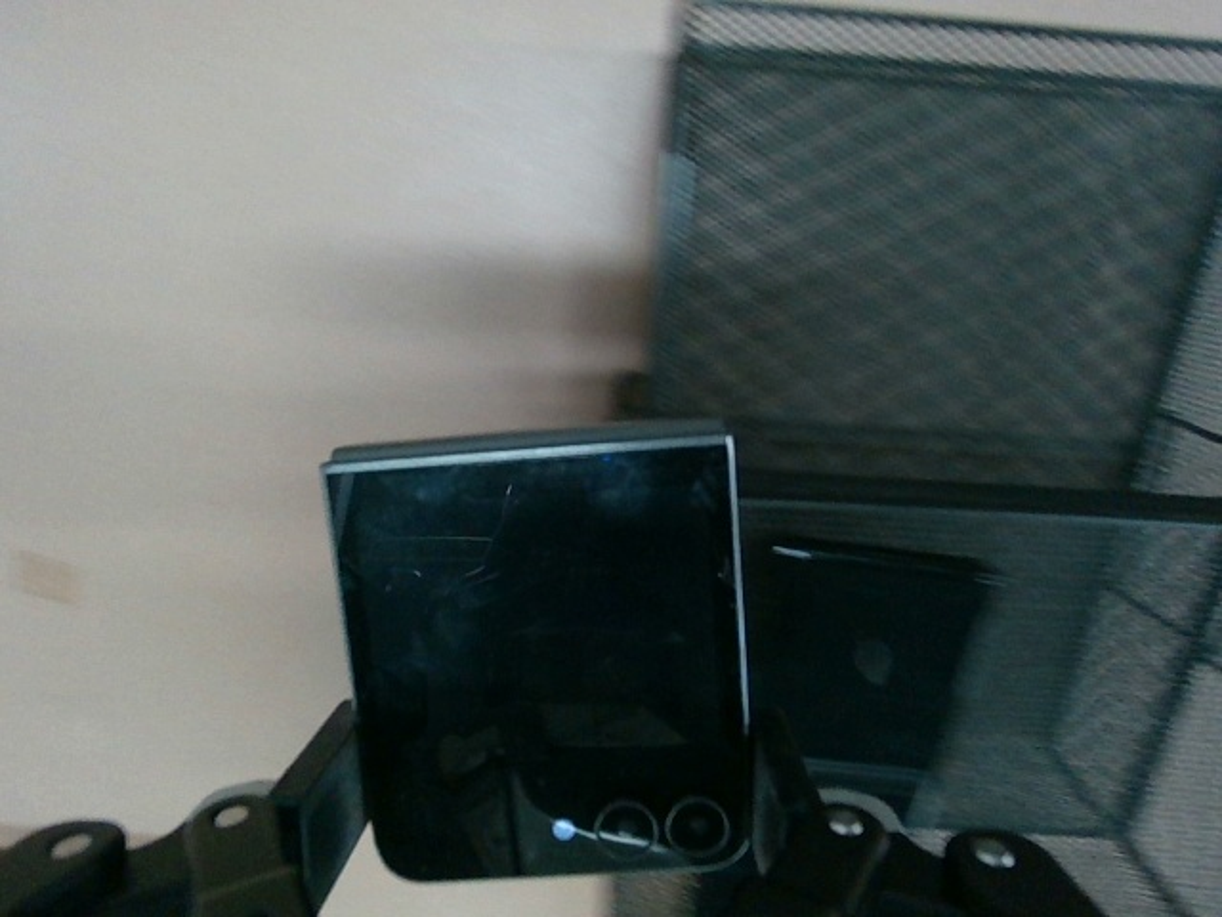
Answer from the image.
Determine whether the black phone at (x=541, y=583) is narrower than 1.2 inches.
a: No
b: Yes
Answer: a
